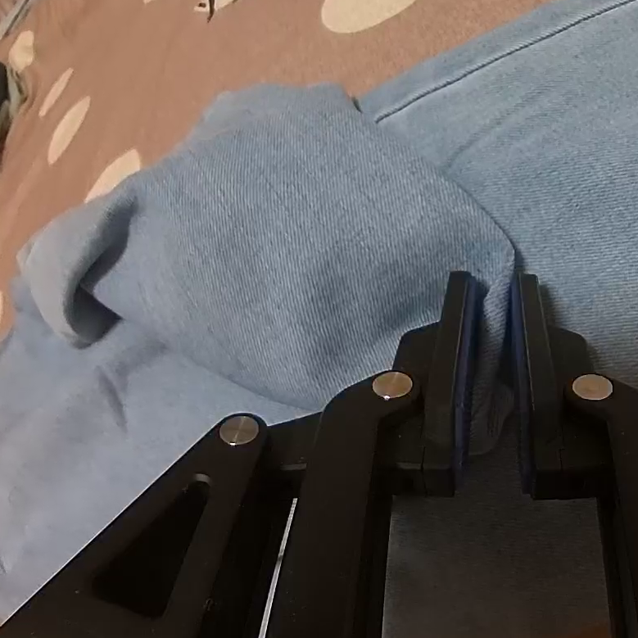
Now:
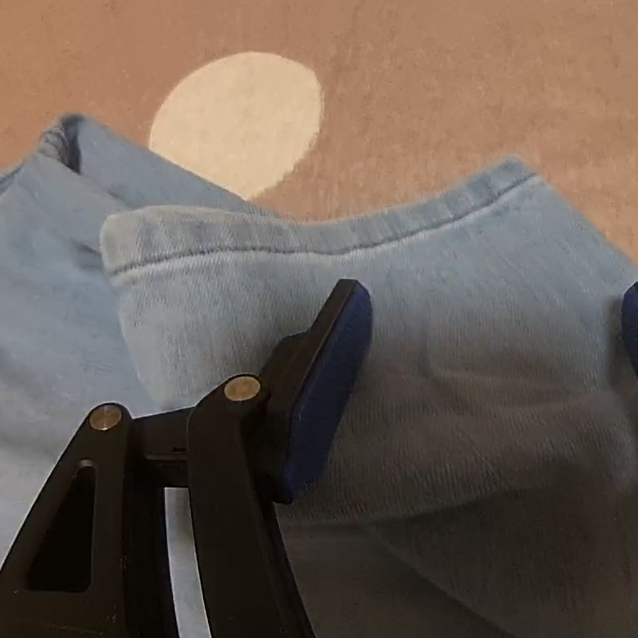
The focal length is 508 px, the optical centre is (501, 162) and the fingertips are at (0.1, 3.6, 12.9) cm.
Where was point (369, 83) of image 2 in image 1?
[161, 130]
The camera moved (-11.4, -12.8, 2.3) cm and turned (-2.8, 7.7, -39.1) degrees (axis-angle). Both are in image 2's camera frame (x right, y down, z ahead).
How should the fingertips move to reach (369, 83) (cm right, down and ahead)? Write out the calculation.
In image 1: (161, 130)
Lens distortion: too large to triangulate
Estimated depth ≈ 19.1 cm
Right of the camera = (x − centre x) × depth / focal length = (369 − 501) × 19.1 / 508 = -5.0 cm
Down from the camera = (y − centre y) × depth / focal length = (83 − 162) × 19.1 / 508 = -3.0 cm
Offset = (right, down, depth) − fingertips = (-5.0, -3.0, 19.1) − (0.1, 3.6, 12.9) = (-5.1, -6.6, 6.2) cm
Would closing now pinch that exact spot? no
